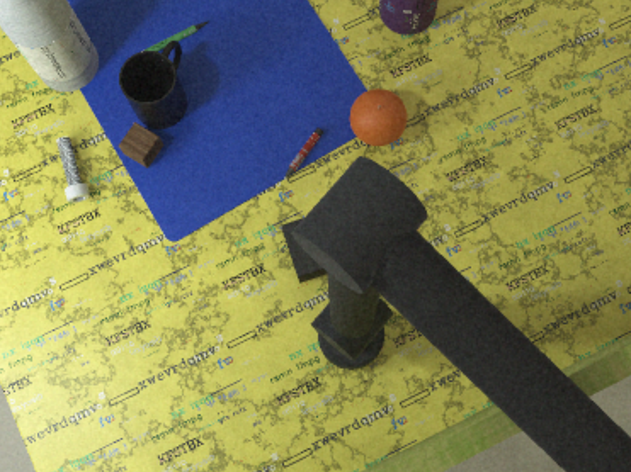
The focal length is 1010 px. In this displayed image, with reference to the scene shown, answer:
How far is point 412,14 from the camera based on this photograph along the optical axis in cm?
136.7

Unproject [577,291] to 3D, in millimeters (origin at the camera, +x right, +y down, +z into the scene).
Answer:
(350, 73, 1352)

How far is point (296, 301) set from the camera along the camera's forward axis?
4.459 feet

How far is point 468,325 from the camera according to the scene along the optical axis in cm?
69.5

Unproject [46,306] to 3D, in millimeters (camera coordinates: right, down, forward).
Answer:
(-361, 94, 1367)

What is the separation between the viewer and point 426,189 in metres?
1.39

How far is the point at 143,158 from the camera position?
136.5 centimetres

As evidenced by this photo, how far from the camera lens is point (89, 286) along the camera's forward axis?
1.37 meters

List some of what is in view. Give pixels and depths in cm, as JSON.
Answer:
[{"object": "bolt", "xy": [72, 172], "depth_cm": 138.4}, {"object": "mug", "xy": [153, 84], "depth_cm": 142.6}, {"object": "bottle", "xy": [38, 19], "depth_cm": 121.6}]

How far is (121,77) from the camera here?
132.9 centimetres

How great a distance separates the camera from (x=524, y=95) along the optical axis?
141.5 cm
